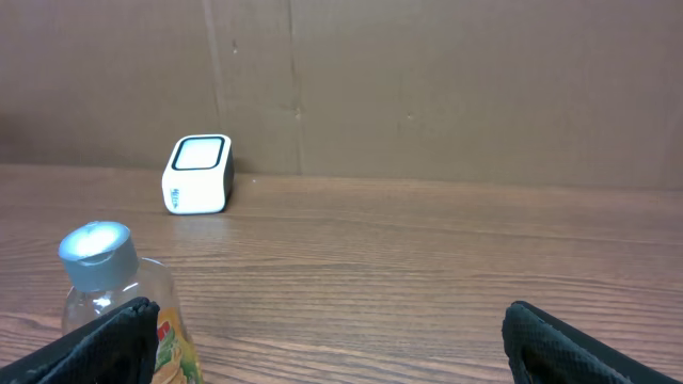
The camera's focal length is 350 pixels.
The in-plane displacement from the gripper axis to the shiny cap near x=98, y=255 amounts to 0.122 m to the left and 0.031 m down.
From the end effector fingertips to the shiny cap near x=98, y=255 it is 0.144 m.
